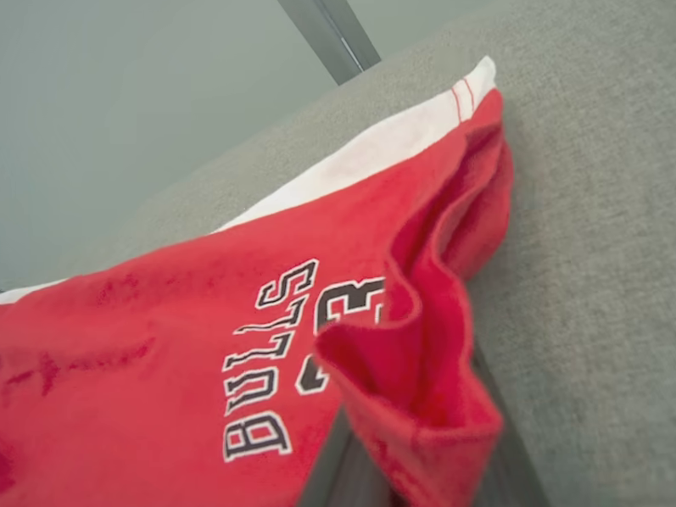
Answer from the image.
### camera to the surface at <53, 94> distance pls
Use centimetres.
68.8

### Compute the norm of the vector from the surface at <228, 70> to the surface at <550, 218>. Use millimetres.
603

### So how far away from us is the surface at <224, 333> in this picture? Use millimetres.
147

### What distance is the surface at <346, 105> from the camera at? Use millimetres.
256

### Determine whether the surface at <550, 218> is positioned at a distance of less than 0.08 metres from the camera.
No

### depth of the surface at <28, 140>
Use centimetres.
75.9

